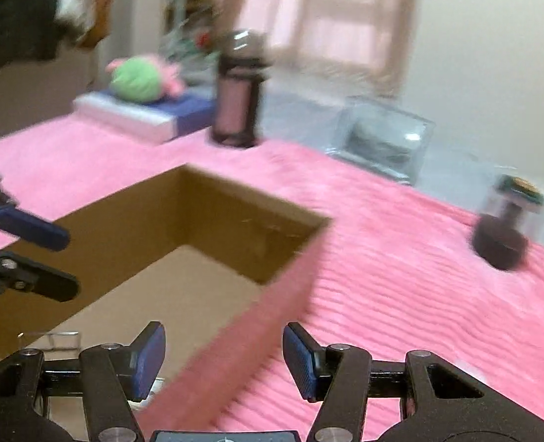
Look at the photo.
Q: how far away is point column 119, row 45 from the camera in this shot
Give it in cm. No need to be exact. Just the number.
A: 176
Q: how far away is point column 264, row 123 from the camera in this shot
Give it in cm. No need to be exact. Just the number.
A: 107
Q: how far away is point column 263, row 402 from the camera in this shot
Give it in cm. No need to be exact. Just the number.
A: 32
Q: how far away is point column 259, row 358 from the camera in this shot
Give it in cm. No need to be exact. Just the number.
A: 33
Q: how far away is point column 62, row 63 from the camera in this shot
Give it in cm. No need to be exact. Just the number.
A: 150
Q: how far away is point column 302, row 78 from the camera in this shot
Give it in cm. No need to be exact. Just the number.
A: 211
